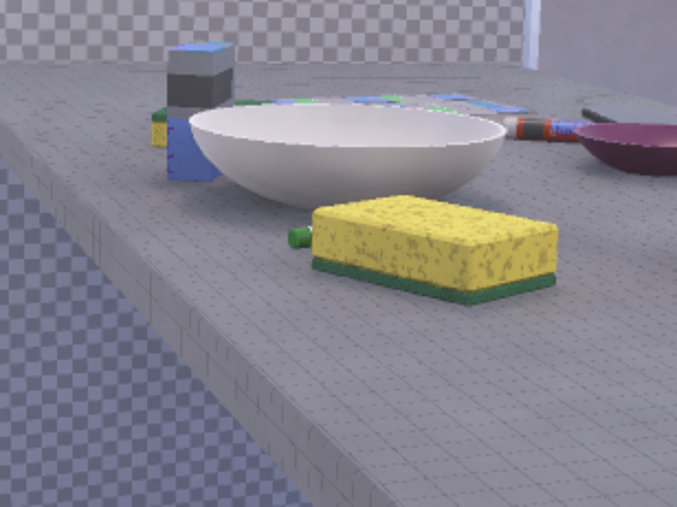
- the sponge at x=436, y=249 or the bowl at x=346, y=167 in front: the sponge
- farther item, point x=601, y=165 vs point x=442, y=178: point x=601, y=165
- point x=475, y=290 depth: 79.8 cm
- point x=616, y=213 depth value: 103.9 cm
